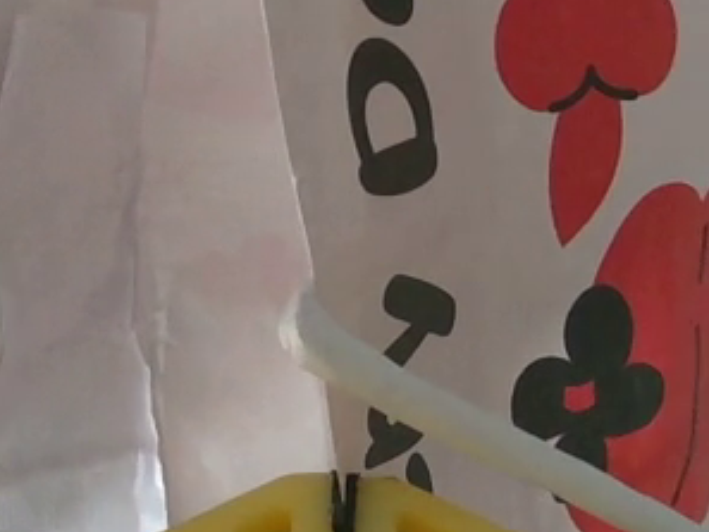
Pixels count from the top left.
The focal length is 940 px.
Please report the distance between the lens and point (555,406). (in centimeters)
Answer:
13.6 centimetres
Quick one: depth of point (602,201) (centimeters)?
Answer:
13.8 centimetres
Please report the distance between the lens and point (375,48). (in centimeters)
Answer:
10.7 centimetres
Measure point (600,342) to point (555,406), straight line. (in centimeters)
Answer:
1.3 centimetres
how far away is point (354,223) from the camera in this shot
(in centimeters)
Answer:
10.7 centimetres
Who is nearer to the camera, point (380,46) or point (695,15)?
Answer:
point (380,46)
